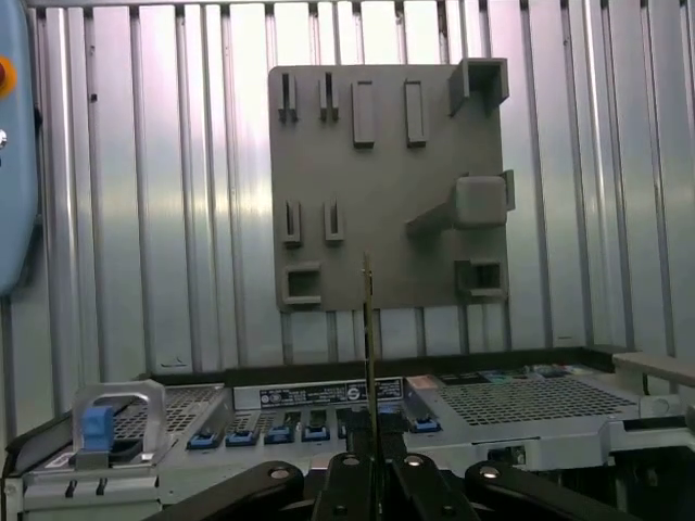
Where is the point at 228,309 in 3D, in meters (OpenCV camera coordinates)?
(-0.102, 0.038, 0.377)

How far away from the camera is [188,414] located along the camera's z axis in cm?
28.7

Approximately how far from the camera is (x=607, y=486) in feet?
1.221

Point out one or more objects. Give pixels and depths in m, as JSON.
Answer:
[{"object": "plate", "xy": [387, 185], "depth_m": 0.380}]

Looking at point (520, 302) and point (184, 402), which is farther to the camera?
point (520, 302)

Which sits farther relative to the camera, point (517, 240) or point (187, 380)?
point (517, 240)

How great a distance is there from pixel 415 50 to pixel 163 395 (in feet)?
1.163

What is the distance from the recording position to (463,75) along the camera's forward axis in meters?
0.348

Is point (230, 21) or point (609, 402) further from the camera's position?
point (230, 21)

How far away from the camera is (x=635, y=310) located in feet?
1.307

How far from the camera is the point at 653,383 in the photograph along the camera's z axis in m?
0.302

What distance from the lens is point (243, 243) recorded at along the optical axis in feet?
1.244

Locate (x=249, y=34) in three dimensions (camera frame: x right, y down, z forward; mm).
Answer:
(-87, -211, 387)

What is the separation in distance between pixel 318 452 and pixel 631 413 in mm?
181

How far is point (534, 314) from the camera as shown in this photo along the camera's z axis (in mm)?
393

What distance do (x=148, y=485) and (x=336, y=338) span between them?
0.200 m

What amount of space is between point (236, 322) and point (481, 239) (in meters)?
0.230

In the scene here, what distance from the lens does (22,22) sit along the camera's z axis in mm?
348
